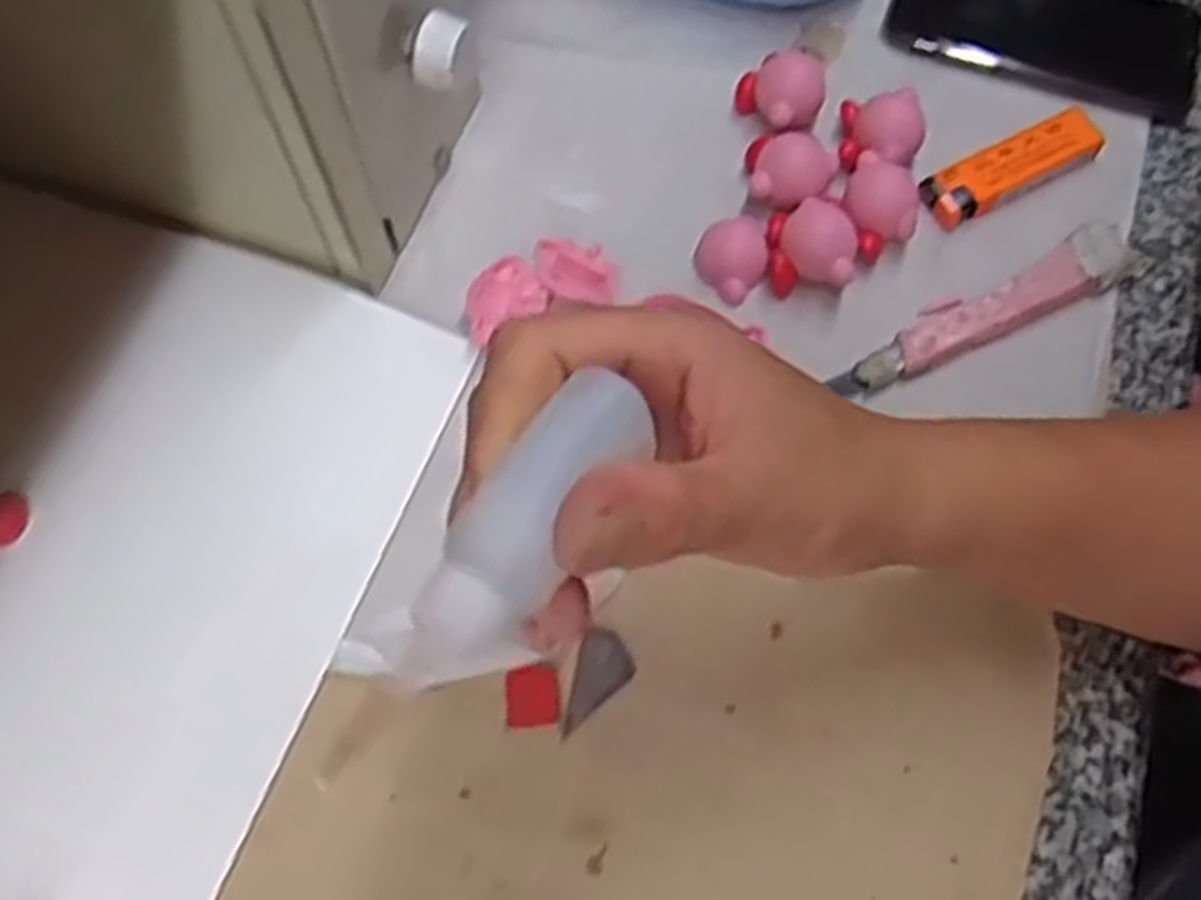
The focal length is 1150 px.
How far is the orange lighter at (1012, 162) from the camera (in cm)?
47.4
